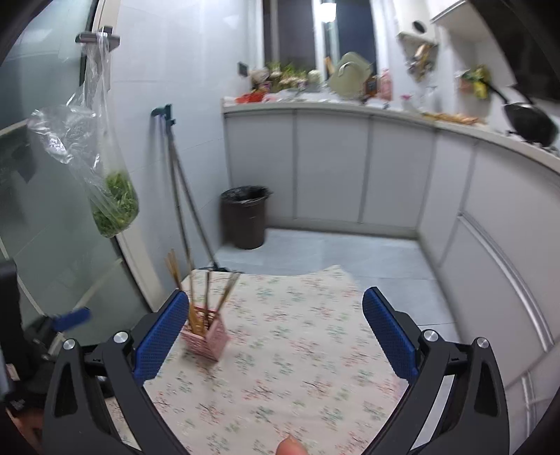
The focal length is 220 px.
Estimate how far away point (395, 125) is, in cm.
91.4
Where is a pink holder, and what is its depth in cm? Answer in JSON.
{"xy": [210, 345], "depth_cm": 36.4}
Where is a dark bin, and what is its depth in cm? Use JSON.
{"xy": [244, 204], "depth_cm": 105.2}
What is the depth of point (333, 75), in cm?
111.4
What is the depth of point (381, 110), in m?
0.881
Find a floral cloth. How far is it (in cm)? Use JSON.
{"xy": [304, 368], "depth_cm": 37.8}
